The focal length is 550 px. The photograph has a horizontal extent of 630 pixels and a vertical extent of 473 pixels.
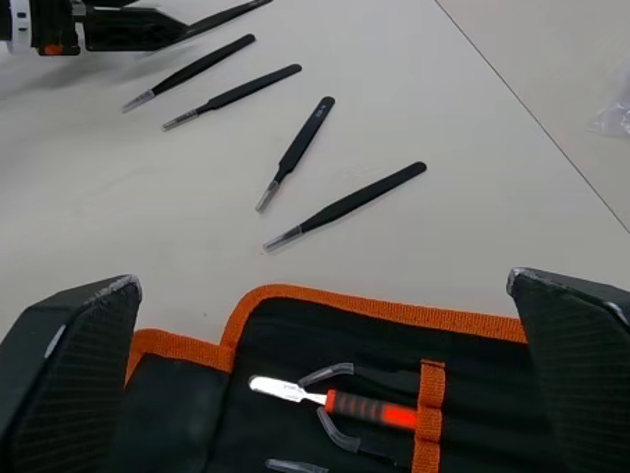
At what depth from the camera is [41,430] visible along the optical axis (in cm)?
6.0

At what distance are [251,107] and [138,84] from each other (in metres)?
0.093

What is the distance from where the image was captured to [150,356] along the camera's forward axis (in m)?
0.244

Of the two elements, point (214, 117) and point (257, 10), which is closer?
point (214, 117)

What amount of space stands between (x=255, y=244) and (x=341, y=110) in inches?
4.95

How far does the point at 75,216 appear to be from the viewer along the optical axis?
31.9cm

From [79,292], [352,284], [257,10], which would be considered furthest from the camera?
[257,10]

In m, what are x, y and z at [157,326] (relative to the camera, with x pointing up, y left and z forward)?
(-0.045, 0.079, 0.270)

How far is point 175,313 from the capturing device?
0.275m

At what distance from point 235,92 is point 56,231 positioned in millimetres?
154

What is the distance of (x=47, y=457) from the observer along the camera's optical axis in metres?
0.061

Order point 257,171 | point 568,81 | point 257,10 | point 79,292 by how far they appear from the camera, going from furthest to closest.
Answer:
point 257,10 → point 568,81 → point 257,171 → point 79,292

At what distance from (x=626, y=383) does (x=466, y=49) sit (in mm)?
387

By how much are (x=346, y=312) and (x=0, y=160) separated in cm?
25.8

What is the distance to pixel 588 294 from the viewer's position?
0.083 metres

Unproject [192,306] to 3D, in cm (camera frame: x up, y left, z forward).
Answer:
(-3.6, 6.3, 27.7)

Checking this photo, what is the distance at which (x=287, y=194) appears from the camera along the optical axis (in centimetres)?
32.7

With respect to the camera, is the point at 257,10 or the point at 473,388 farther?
the point at 257,10

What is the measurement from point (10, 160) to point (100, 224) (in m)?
0.095

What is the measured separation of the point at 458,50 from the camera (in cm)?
41.7

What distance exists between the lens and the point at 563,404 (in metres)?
0.088

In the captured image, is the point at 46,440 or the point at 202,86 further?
the point at 202,86

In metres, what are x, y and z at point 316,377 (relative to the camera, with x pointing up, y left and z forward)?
(-0.062, 0.000, 0.241)
